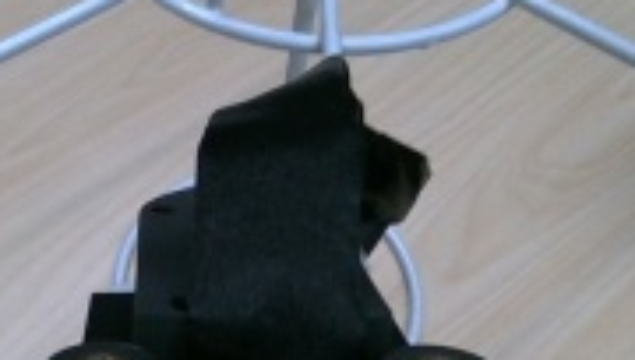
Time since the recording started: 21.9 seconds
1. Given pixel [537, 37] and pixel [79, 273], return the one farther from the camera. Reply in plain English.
It would be pixel [537, 37].
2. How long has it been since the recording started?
It has been 21.9 seconds since the recording started.
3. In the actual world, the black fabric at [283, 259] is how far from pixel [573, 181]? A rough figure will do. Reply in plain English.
Approximately 35 centimetres.
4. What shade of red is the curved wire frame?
It isn't red; it's whitish grey.
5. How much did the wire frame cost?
Can't tell from the photo.
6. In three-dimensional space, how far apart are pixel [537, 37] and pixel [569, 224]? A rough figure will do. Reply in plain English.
Roughly 13 centimetres in a straight line.
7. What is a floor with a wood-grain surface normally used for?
It is normally used for walking on and standing furniture on.
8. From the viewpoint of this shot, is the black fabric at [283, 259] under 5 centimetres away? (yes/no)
no
